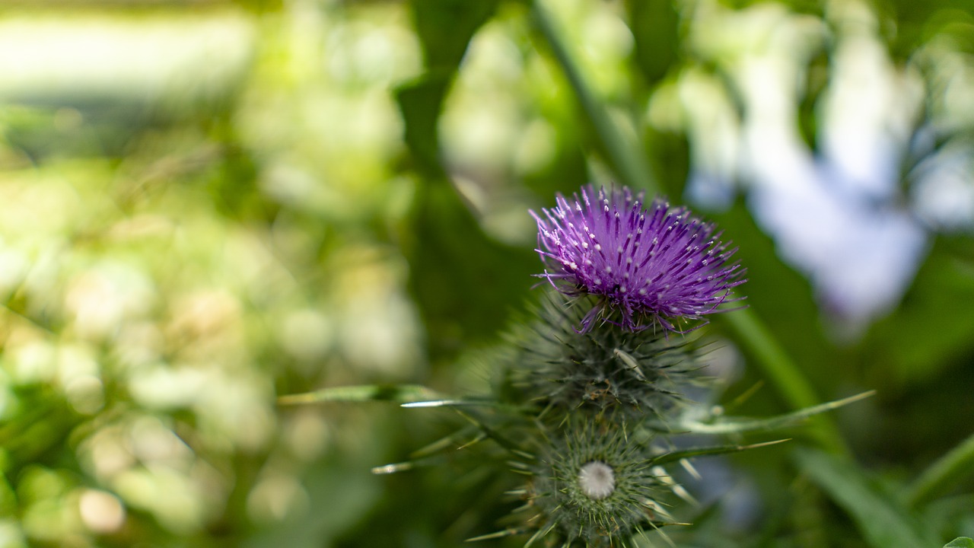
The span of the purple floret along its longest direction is 31 millimeters.
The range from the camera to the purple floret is 110 millimeters.
